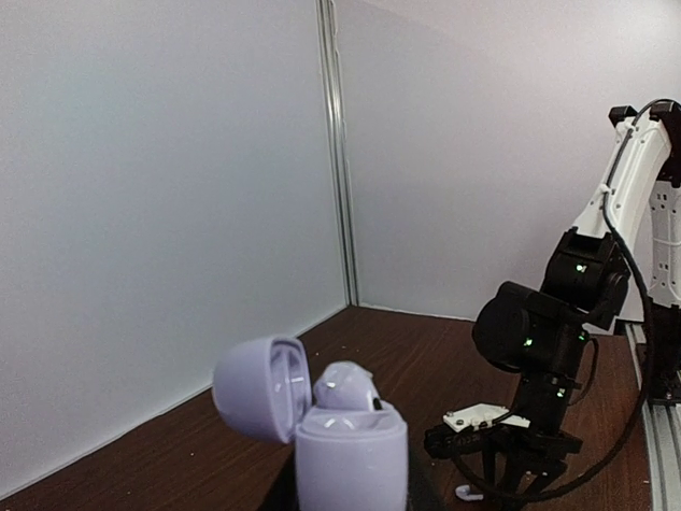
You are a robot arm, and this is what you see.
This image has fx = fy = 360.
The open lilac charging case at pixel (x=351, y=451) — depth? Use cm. 5.4 cm.
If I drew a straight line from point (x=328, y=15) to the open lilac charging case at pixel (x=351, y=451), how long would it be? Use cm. 108.6 cm.
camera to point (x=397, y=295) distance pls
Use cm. 97.1 cm.
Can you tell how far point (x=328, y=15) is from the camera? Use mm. 874 mm.
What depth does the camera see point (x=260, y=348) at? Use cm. 6.4 cm.
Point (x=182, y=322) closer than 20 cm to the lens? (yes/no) No.
